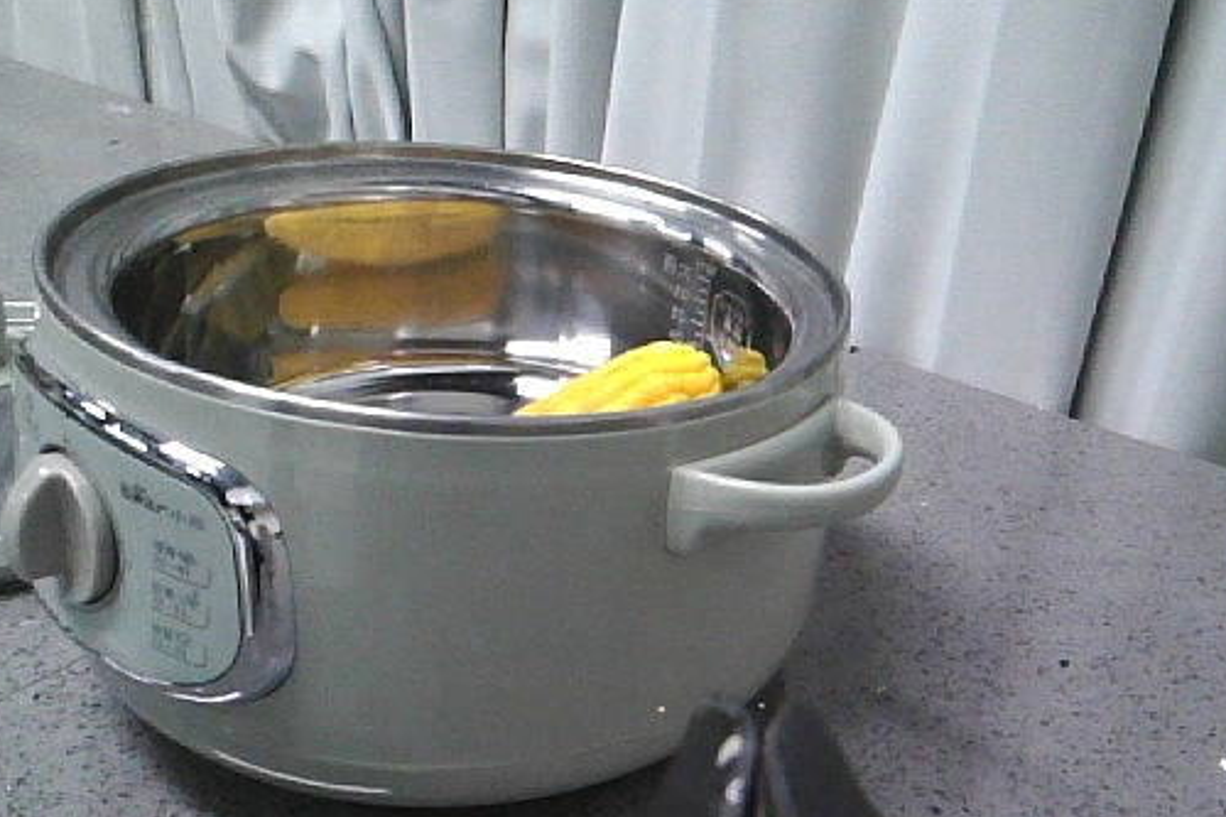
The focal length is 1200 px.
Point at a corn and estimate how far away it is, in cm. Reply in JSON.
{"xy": [646, 379], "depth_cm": 41.3}
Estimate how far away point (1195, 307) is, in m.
0.61
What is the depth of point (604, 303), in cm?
48.9
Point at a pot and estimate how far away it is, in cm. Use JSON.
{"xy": [430, 516], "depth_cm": 28.5}
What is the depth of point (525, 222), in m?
0.48
